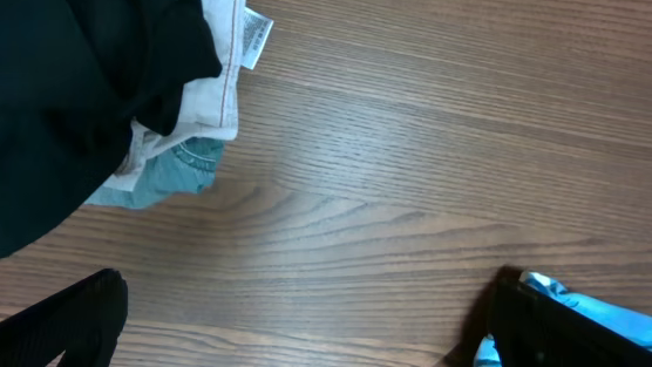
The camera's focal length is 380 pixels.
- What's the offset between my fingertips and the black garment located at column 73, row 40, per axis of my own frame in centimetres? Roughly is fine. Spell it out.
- left: ten centimetres, up: five centimetres and forward: ten centimetres
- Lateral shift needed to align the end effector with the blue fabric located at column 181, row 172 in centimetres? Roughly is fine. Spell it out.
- left: nine centimetres
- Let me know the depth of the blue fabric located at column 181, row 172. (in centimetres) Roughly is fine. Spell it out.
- twenty-six centimetres
